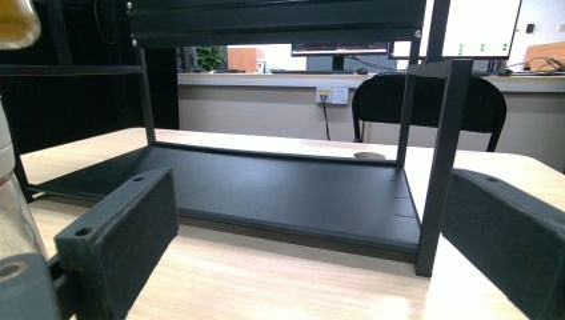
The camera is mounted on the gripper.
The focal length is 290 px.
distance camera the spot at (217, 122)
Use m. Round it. 1.82
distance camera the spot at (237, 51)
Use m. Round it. 4.03
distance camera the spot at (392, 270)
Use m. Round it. 0.23
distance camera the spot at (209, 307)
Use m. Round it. 0.19
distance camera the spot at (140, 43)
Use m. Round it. 0.44
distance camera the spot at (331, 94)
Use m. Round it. 1.58
